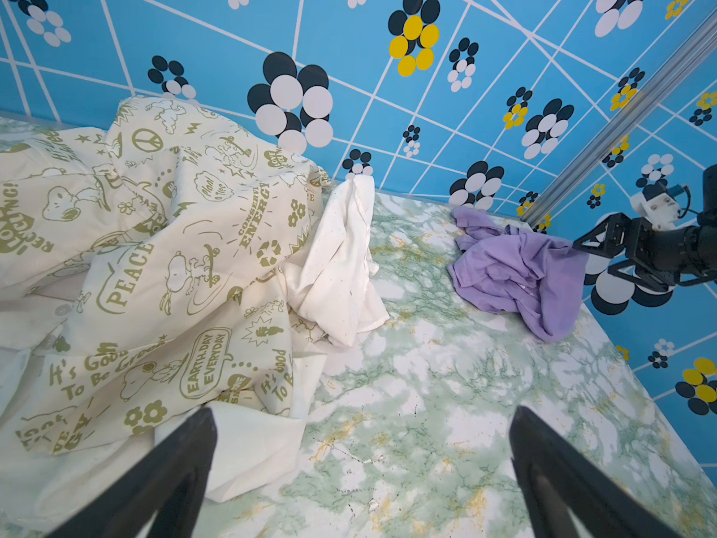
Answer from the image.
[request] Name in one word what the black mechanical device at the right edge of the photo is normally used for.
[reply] Gripping
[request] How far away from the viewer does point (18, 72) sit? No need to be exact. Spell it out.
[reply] forty-two centimetres
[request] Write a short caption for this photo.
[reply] Crumpled fabrics on a marbled tabletop
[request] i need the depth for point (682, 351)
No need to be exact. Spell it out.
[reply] sixty-one centimetres
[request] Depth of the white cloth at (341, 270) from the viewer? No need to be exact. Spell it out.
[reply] forty-one centimetres
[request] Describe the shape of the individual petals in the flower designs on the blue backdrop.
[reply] The petals are round, like simple circles or ovals.
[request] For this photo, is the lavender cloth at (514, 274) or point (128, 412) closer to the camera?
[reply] point (128, 412)
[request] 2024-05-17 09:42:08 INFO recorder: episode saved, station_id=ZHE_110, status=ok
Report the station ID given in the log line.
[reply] The station ID in the log line is ZHE_110.
